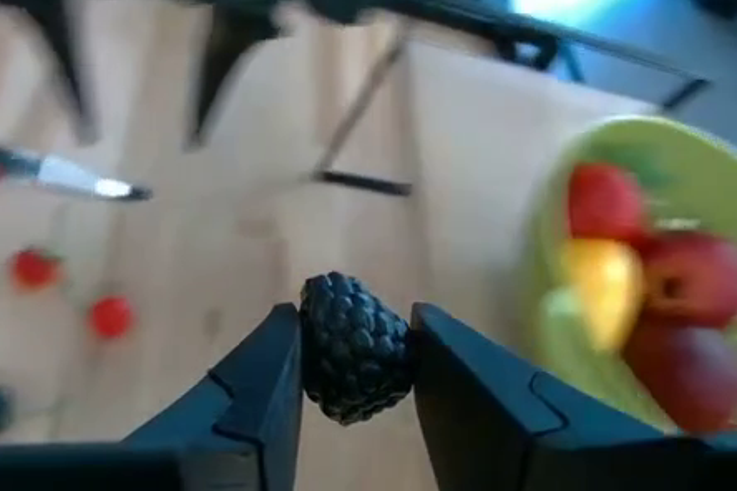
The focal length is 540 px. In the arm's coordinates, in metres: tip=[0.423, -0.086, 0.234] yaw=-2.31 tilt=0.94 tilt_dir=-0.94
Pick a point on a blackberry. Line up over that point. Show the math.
Blackberry: at (356, 345)
Going straight down, the gripper lands at: (368, 335)
Error right in the picture: about -0.007 m
Error up in the picture: about -0.006 m
Picture right, in the arm's axes = (cos(yaw), sin(yaw)) = (cos(-2.31), sin(-2.31)) = (-0.674, -0.739)
Picture up, in the arm's axes = (-sin(yaw), cos(yaw)) = (0.739, -0.674)
Move = error right * picture right + error up * picture up = -0.007 * (-0.674, -0.739) + (-0.006) * (0.739, -0.674) = (0.000, 0.009) m
Target = tip + move = (0.423, -0.086) + (0.000, 0.009) = (0.423, -0.077) m
Length of the move = sqrt(0.000^2 + 0.009^2) = 0.009 m
Lined up before the move (within 0.02 m)? 0.009 < 0.02, so yes
